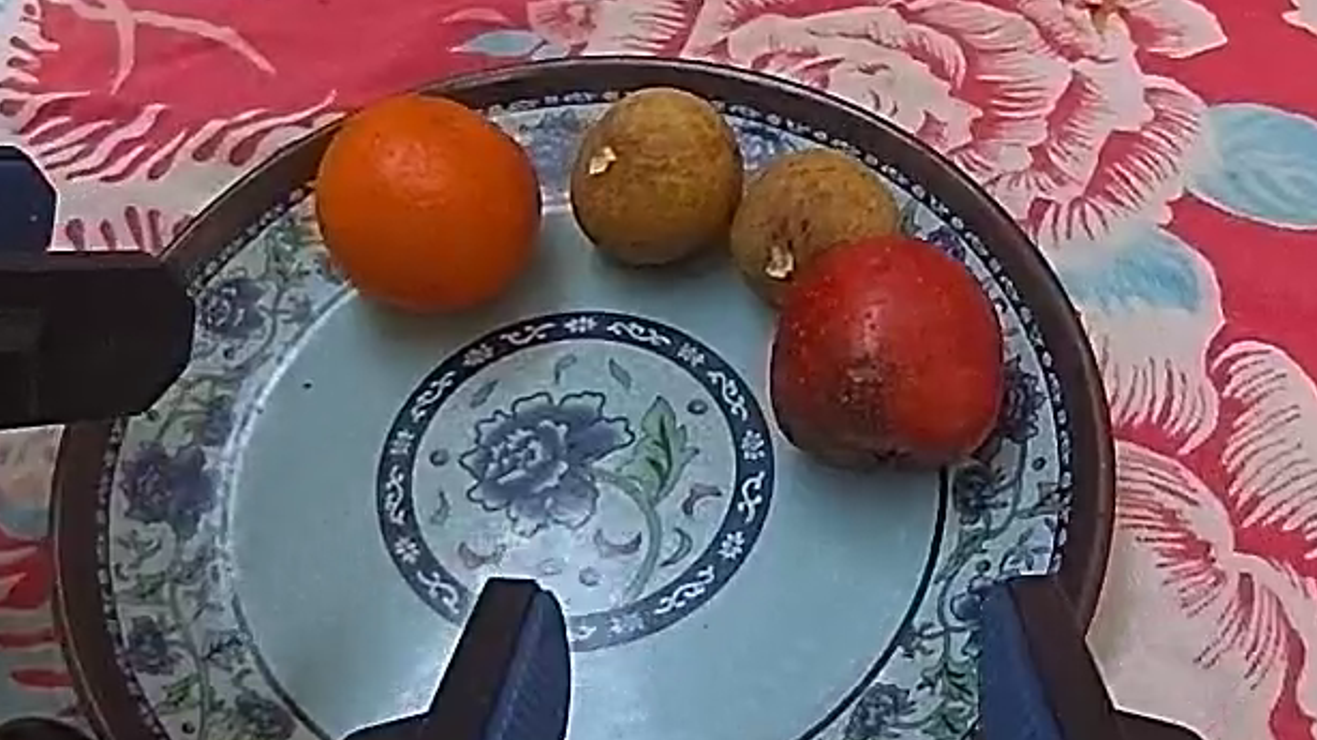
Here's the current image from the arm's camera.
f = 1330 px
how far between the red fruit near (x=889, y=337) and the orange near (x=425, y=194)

Estimated: 0.071 m.

